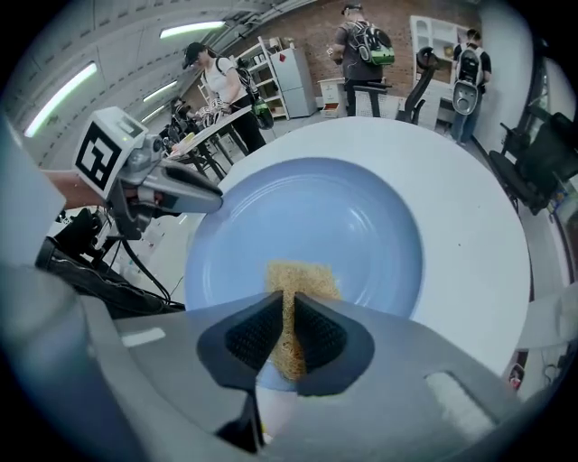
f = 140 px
distance from the point at (308, 222) to the point at (190, 221), in centimetres?
Answer: 198.7
Judging from the image, how far is the point at (248, 109) from the point at (318, 270), in centimetres?
Answer: 130.0
I want to know how far the point at (347, 246) is from the point at (233, 152). Measure in centimetres.
Answer: 292.3
Let me know how far beyond the point at (347, 246) the point at (248, 109) sits along the viewing direction. Measure in centimetres.
Answer: 74.9
Depth reading at the point at (233, 152), in centimetres?
Answer: 238.0
